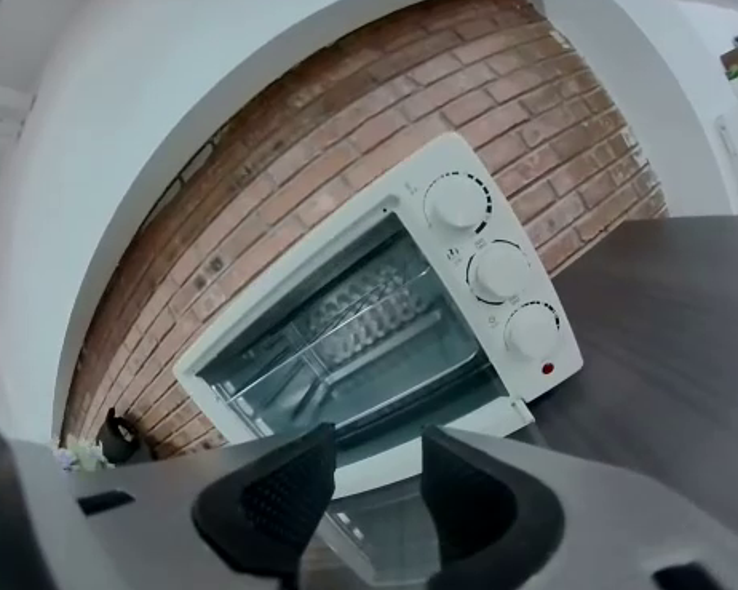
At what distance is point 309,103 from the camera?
0.445 meters

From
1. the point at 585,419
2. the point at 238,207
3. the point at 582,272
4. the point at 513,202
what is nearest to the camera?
the point at 585,419

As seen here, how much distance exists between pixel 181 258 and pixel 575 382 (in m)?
0.790

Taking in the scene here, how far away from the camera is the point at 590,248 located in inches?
16.01

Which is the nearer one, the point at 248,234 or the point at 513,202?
the point at 513,202

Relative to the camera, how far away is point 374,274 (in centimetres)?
45.9

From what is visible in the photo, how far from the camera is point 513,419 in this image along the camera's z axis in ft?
0.610

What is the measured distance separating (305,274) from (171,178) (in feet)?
1.730

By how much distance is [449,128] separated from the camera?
0.426 metres

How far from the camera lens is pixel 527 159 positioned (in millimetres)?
415

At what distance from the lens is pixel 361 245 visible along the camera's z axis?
0.758ft

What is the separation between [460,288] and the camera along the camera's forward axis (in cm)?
19.2

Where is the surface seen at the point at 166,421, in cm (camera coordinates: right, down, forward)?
(-69.0, 41.8, 62.1)

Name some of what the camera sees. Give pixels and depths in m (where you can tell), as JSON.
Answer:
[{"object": "wire rack", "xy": [358, 304]}, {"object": "baking tray", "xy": [342, 370], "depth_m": 0.500}]

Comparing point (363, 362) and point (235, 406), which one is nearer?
point (235, 406)

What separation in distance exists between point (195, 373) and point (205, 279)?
0.336 meters

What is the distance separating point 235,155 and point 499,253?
581 mm

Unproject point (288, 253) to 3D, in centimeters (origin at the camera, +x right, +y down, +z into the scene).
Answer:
(-7.3, -3.8, 21.2)
